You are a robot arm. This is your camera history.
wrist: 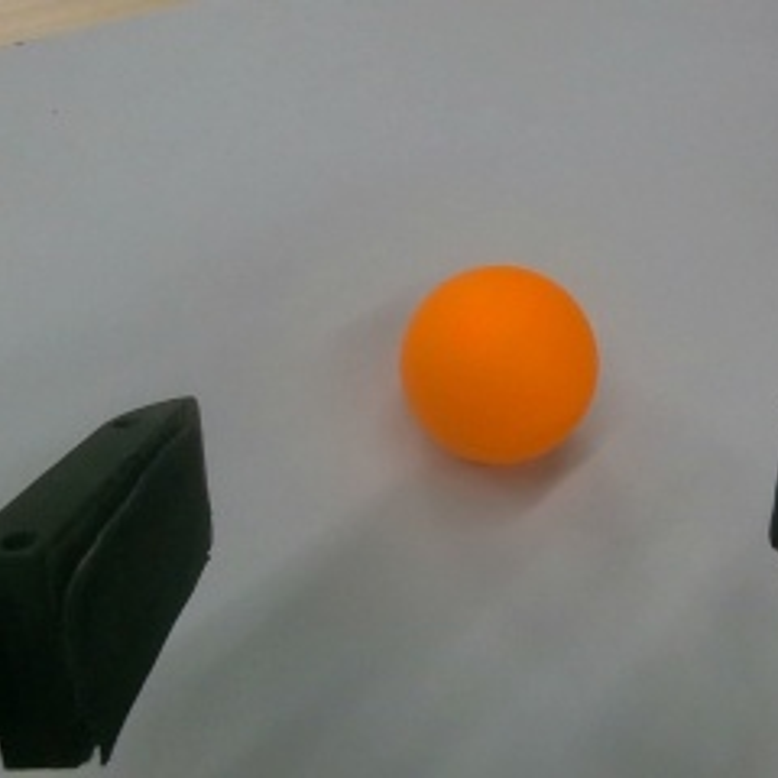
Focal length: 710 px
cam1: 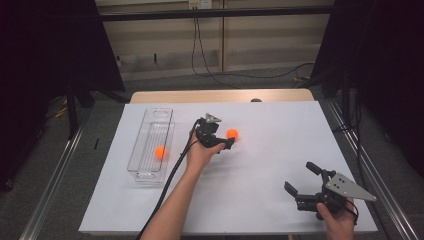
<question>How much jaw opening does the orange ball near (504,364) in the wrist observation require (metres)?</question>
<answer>0.038 m</answer>
